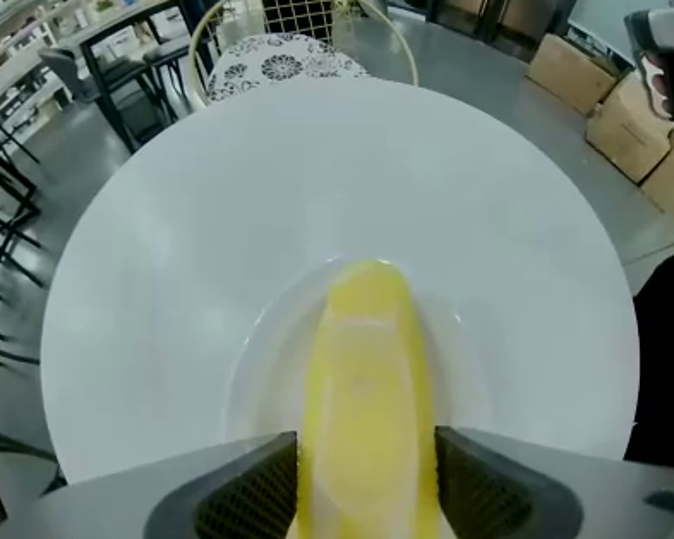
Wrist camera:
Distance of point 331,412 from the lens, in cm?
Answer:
It's about 9 centimeters away.
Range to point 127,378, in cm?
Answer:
That's 14 centimeters.
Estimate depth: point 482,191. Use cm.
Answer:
21 centimeters from the camera.
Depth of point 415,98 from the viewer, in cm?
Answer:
About 28 centimeters from the camera.
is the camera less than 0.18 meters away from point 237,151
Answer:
nope
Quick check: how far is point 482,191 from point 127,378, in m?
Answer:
About 0.32 meters.
